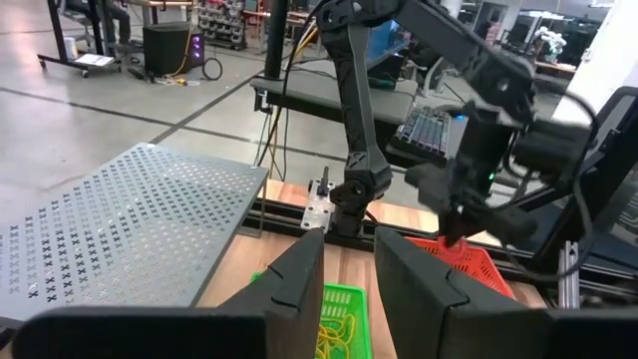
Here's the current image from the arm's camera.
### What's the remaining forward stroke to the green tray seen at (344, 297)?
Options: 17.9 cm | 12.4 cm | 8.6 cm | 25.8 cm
25.8 cm

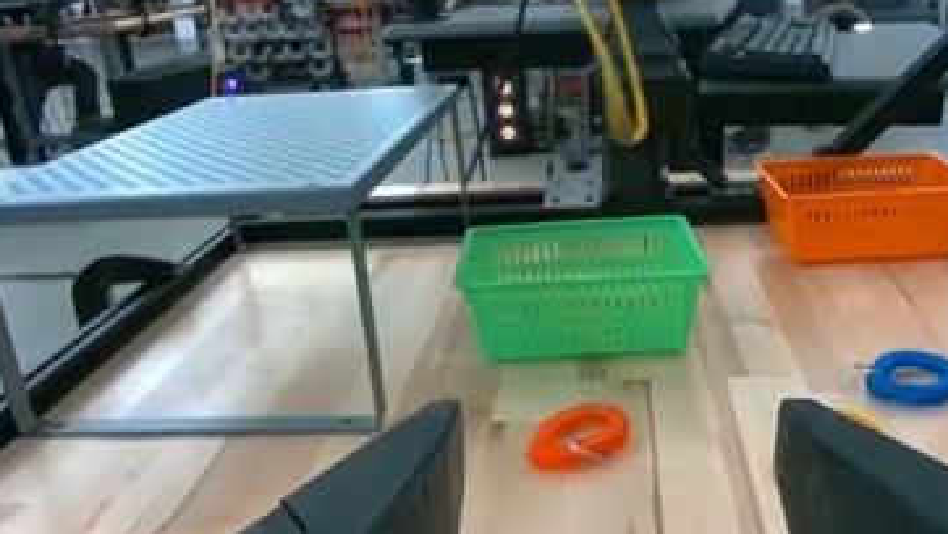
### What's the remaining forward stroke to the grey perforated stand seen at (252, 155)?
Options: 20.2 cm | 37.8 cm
37.8 cm

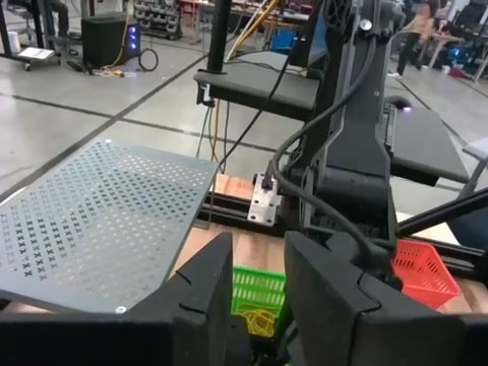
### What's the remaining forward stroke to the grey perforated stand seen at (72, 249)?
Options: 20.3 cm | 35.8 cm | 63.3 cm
20.3 cm

